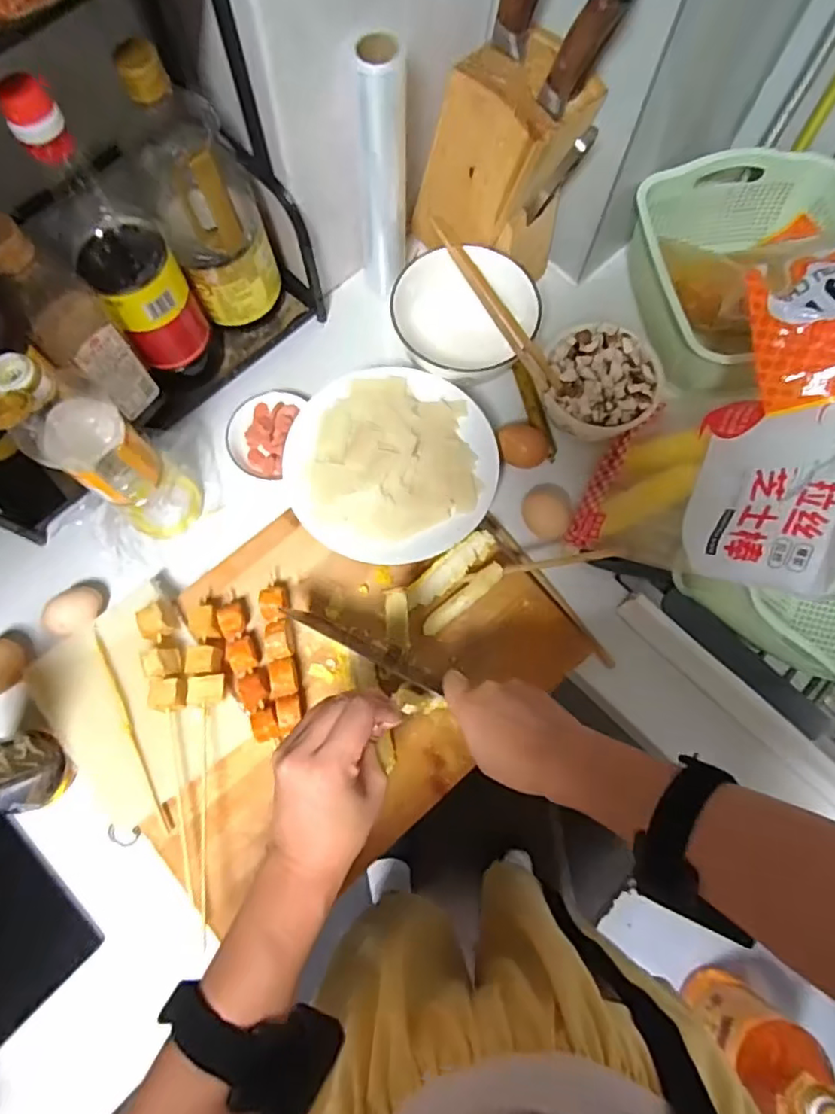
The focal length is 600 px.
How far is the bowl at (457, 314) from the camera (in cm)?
63.3
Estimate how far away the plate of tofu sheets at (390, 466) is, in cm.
59.8
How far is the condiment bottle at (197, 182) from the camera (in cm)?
54.2
